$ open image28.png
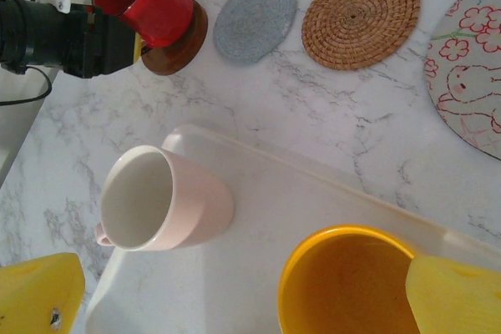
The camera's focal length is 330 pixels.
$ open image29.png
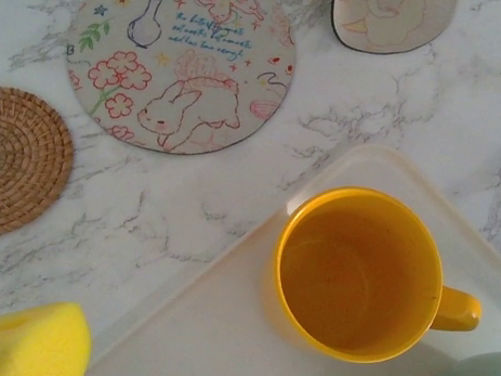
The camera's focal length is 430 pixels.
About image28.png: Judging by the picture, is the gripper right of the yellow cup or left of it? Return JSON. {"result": "left"}
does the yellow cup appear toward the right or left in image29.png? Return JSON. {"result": "right"}
